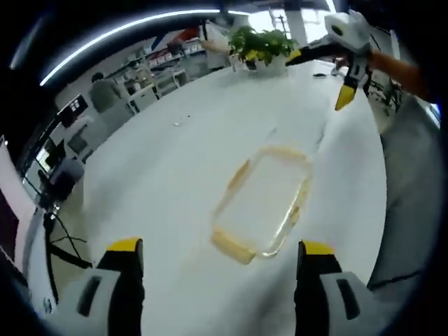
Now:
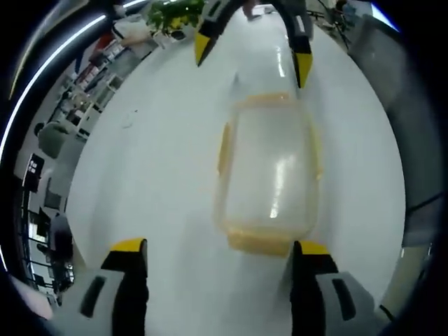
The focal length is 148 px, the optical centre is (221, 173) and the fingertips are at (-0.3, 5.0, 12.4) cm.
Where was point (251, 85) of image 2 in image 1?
[283, 138]
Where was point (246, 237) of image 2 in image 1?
[224, 238]
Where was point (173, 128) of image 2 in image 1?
[211, 145]
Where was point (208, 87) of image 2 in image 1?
[252, 125]
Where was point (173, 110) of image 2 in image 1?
[218, 131]
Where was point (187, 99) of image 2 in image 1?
[232, 127]
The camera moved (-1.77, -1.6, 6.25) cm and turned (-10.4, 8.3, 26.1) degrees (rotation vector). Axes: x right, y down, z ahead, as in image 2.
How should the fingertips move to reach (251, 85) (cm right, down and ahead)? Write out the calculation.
In image 1: (283, 138)
Lens distortion: large, but it has little effect on this depth
Corrected for the turn = (283, 138) rotated by (10.4, -8.3, -26.1) degrees = (235, 91)
Parallax in x = 235 - 251 = -16 px
Pixels from centre = 235 - 221 = 14 px
Depth = (focal length * move right - pixels from centre * move ahead) / parallax = (148 * (-1.77) - 14 * 6.25) / (-16) = (-261.96 - 87.5) / (-16) = -349.46 / (-16) = 21.8 cm
Right of the camera: about 5.2 cm
Down from the camera: about -15.1 cm
From the fingertips = (right, down, depth) - fingertips = (5.2, -15.1, 21.8) - (-0.3, 5.0, 12.4) = (5.5, -20.1, 9.4) cm
Would closing now pinch that exact spot? no
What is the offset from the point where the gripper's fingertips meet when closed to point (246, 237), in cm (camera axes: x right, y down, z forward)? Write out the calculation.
In image 1: (224, 238)
Lens distortion: small
Corrected for the turn = (224, 238) rotated by (10.4, -8.3, -26.1) degrees = (224, 206)
Parallax in y = 206 - 237 = -31 px
Pixels from centre = 206 - 173 = 33 px
Depth = (focal length * move down - pixels from centre * move ahead) / parallax = (148 * (-1.6) - 33 * 6.25) / (-31) = (-236.8 - 206.25) / (-31) = -443.05 / (-31) = 14.3 cm
Right of the camera: about 2.6 cm
Down from the camera: about 6.7 cm
From the fingertips = (right, down, depth) - fingertips = (2.6, 6.7, 14.3) - (-0.3, 5.0, 12.4) = (2.9, 1.7, 1.9) cm
Would closing now pinch that exact spot? no
